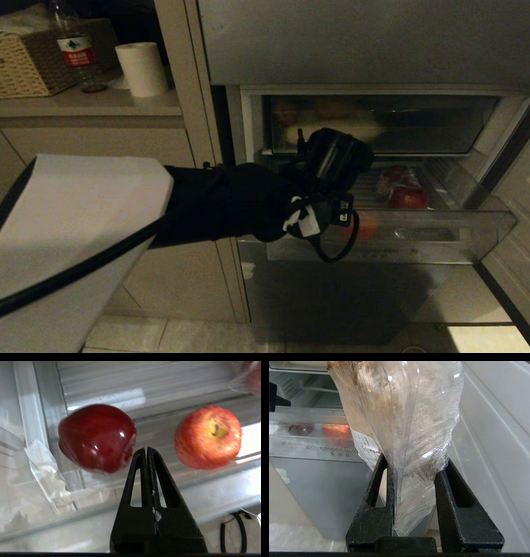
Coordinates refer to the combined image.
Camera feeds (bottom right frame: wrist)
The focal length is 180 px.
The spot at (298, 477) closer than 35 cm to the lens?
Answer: No.
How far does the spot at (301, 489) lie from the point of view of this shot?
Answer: 74 cm.
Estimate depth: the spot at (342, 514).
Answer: 88 cm.
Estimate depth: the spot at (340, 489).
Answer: 73 cm.
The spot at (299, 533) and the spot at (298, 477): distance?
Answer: 66 cm.
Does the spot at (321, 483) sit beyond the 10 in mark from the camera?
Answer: Yes.
